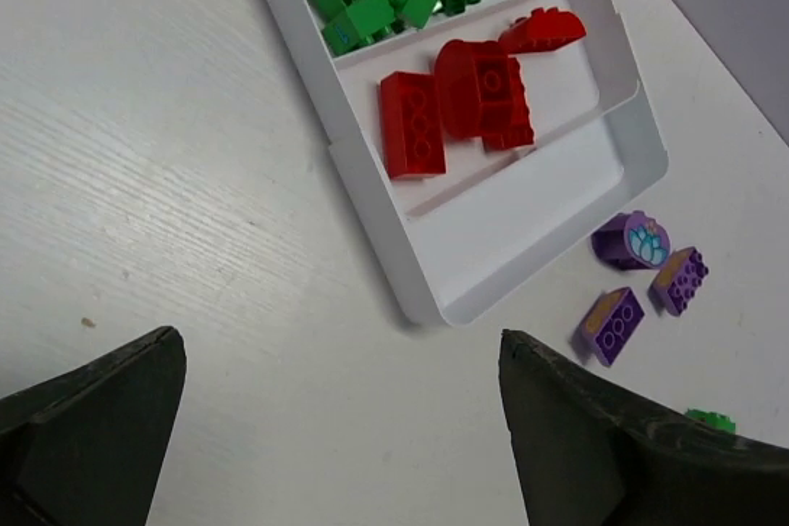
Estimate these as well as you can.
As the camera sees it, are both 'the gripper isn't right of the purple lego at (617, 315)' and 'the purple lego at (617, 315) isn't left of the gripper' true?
yes
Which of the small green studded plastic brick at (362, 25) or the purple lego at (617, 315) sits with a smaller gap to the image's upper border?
the small green studded plastic brick
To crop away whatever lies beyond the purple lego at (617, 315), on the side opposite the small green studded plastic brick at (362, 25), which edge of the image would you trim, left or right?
right
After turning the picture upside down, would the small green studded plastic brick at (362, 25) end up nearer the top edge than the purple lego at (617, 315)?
no
